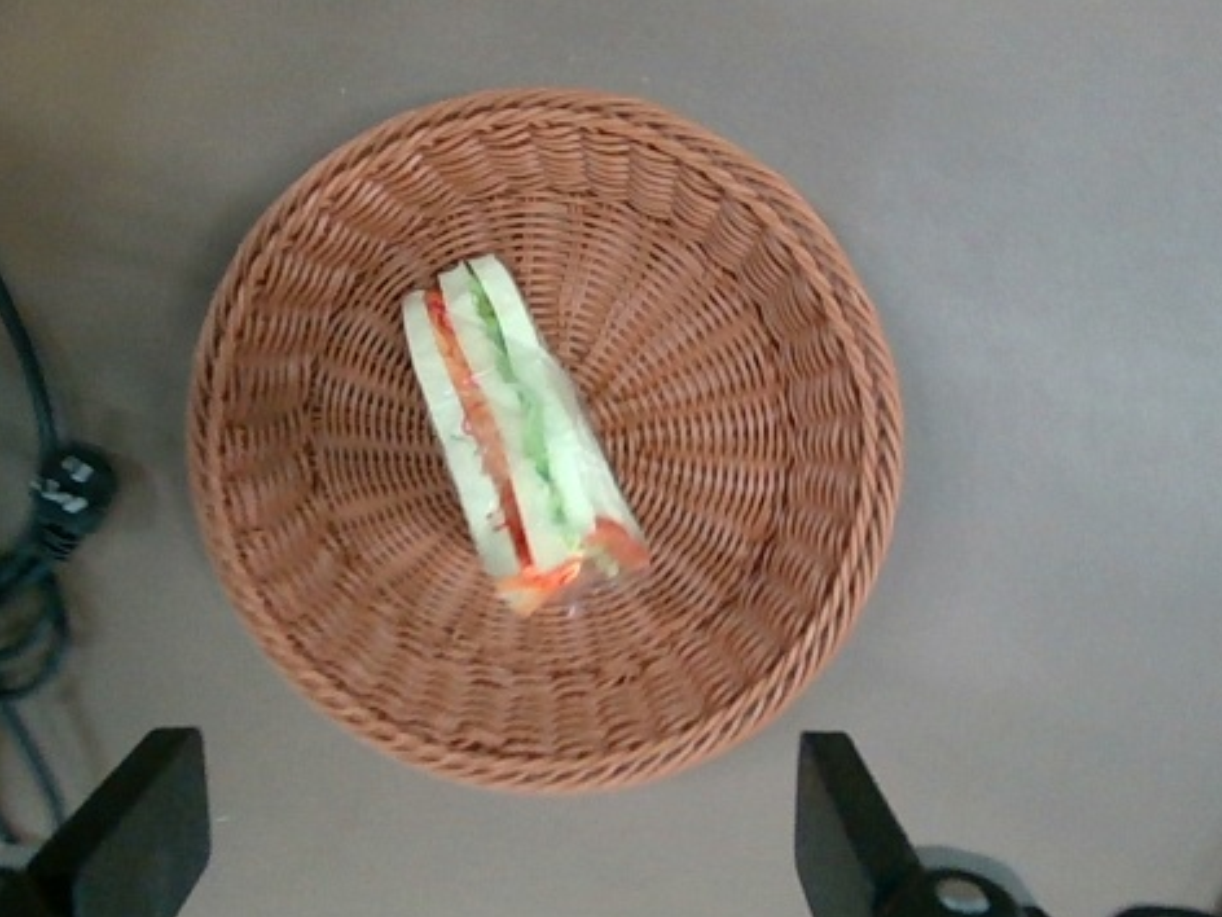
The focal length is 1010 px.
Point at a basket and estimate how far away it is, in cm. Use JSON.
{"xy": [785, 566], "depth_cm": 43.5}
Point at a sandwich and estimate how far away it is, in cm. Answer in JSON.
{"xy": [513, 449], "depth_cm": 35.8}
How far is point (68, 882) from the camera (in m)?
0.111
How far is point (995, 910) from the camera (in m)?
0.101
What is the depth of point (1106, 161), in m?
0.425
